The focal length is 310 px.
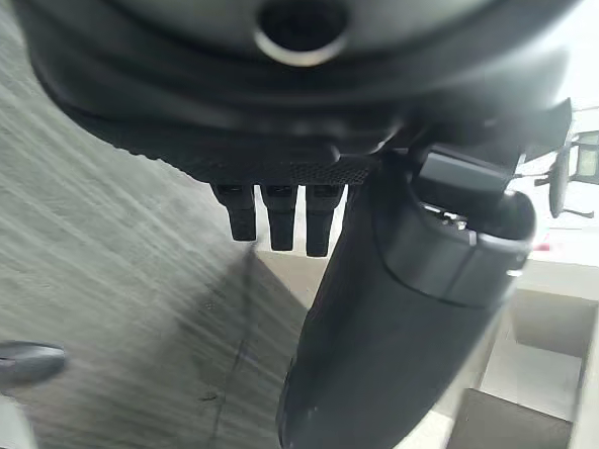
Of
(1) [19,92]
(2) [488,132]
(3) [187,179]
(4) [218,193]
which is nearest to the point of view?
(2) [488,132]

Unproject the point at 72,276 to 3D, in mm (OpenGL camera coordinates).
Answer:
(-398, -92, -544)

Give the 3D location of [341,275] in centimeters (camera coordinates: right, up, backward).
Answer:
(0.9, -1.1, -6.3)

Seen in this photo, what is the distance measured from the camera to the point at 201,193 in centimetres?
67.9

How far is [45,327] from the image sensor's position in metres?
0.52

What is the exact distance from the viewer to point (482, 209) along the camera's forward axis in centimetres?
5.7

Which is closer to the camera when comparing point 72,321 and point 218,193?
point 218,193

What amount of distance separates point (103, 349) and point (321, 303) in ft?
2.24

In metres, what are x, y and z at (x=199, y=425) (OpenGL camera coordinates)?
(-0.249, -0.505, -0.752)

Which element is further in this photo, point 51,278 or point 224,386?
point 224,386

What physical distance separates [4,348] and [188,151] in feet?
2.17

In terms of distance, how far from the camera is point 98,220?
1.836 feet

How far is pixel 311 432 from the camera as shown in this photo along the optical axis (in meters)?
0.07

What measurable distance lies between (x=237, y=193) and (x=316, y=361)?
8.8 centimetres

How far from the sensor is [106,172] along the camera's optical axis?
0.56 meters

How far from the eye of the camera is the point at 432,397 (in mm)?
62

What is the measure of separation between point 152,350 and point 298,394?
27.40 inches

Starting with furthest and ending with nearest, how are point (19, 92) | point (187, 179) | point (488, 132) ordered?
point (187, 179)
point (19, 92)
point (488, 132)

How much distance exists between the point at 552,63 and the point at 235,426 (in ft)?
3.28

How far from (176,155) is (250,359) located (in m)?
0.87

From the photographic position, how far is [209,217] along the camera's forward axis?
2.296 feet

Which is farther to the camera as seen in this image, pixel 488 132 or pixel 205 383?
pixel 205 383

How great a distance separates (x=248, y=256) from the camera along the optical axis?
781mm
